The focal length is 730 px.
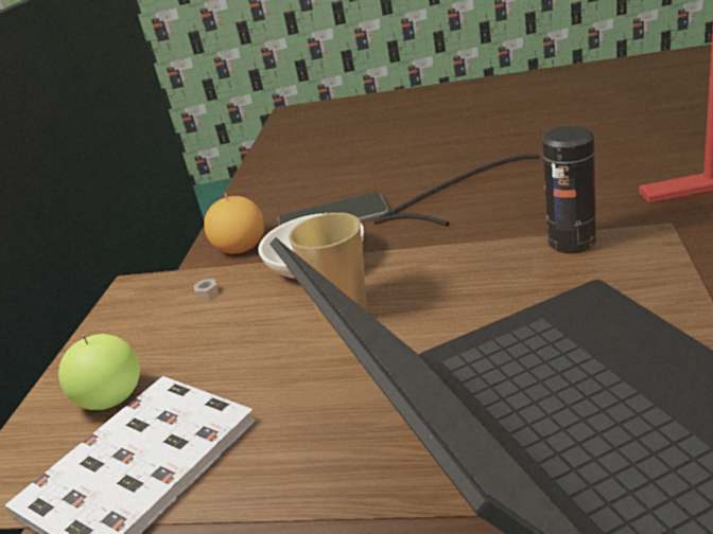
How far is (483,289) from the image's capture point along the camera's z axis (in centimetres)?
78.7

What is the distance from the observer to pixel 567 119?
116.5 cm

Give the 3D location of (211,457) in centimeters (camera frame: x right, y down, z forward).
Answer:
(-12.5, 16.5, 63.4)

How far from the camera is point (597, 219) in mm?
874

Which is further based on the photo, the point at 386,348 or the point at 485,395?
the point at 485,395

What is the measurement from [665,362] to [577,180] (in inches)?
9.02

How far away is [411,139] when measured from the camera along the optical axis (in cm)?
121.3

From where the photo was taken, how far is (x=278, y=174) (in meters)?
1.185

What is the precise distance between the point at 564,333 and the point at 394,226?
333mm

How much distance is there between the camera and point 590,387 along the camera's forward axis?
0.609 m

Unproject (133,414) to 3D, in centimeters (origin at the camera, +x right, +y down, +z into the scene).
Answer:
(-20.9, 13.9, 68.9)

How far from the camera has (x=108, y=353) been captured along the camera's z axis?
69.9cm

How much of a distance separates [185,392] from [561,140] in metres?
0.457

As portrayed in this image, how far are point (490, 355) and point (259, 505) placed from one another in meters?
0.244

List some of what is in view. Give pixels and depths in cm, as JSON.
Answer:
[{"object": "laptop", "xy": [598, 420], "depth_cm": 57.6}, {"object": "nut", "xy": [206, 289], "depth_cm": 87.0}, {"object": "cup", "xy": [334, 256], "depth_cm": 72.7}]

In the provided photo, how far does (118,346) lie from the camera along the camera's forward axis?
2.331 ft

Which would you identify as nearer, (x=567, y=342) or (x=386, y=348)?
(x=386, y=348)

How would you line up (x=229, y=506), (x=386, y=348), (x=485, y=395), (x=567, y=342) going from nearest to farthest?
(x=386, y=348)
(x=229, y=506)
(x=485, y=395)
(x=567, y=342)
